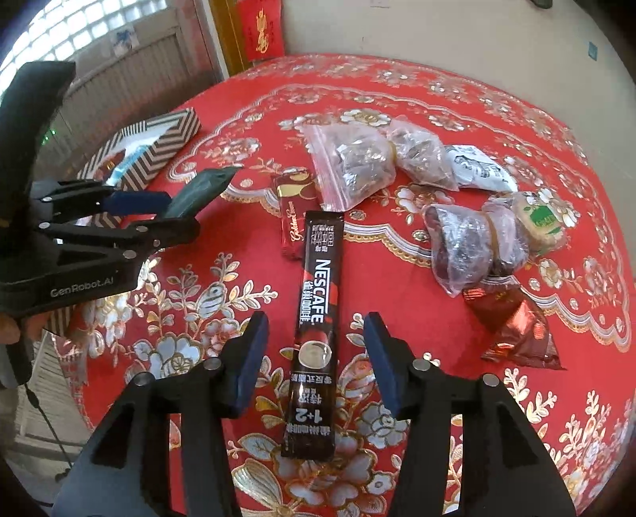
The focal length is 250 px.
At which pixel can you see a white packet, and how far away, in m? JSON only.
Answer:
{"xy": [481, 167], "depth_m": 0.160}

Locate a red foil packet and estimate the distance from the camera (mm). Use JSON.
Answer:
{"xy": [516, 326], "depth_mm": 85}

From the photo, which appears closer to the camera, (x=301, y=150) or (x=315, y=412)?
(x=315, y=412)

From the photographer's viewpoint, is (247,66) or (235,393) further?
(247,66)

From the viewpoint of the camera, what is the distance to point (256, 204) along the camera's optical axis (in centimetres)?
19.0

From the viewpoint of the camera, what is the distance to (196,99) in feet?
1.30

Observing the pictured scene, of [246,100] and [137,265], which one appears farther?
[246,100]

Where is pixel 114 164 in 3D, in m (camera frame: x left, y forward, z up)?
(0.322, 0.271, 0.153)

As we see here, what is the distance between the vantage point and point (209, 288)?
0.505 ft

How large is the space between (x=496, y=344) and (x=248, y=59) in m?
0.95

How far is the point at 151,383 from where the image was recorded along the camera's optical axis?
0.06 m

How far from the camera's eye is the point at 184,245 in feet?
0.58

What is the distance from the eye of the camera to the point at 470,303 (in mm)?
126

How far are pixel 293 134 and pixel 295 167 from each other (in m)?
0.06

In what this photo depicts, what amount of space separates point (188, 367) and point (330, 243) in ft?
0.39

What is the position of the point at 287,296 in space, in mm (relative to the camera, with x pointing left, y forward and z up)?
(16, 146, -21)

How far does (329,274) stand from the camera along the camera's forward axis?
0.14 m

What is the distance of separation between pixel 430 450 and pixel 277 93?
1.445 ft

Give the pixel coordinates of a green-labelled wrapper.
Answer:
(538, 223)

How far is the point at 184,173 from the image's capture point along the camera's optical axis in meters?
0.23
